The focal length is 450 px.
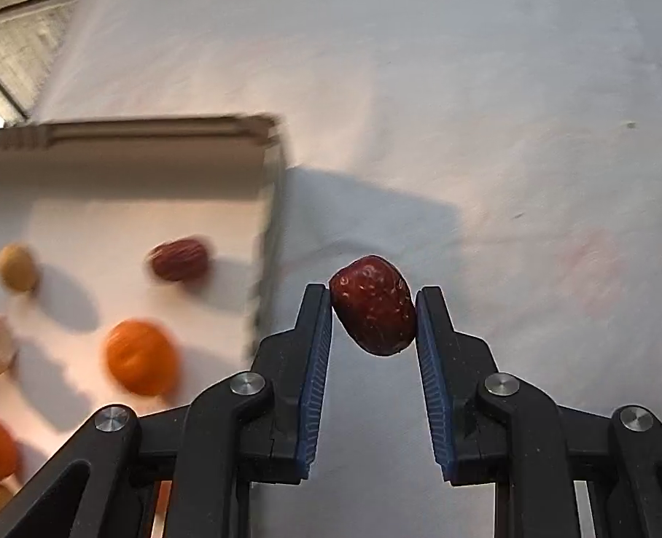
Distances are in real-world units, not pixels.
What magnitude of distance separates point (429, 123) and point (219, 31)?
0.142 metres

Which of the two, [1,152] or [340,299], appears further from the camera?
[1,152]

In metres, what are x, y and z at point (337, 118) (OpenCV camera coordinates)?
(0.003, -0.074, 0.213)

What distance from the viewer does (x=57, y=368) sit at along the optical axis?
18.1cm

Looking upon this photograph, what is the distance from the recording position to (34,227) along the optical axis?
8.05 inches

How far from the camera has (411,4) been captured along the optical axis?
0.776ft

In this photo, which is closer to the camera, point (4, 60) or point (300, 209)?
point (300, 209)

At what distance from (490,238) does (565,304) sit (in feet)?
0.148

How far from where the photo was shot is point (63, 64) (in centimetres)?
25.2

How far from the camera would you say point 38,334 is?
0.187 meters

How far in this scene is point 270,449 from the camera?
75mm

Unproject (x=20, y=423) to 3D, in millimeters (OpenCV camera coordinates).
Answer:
(-152, 82, 173)

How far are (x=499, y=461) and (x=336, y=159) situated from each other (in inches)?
6.40

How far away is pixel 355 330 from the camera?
12.0 centimetres

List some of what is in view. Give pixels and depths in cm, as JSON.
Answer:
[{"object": "tray", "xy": [270, 186], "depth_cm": 16.5}, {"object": "small tan fruit", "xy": [15, 267], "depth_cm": 17.9}, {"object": "white counter", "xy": [485, 69], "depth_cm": 21.7}, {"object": "red date", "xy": [375, 315], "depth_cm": 11.6}]

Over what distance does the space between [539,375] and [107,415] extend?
0.519 ft

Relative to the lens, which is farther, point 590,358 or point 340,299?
point 590,358

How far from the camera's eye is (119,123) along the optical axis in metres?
0.181
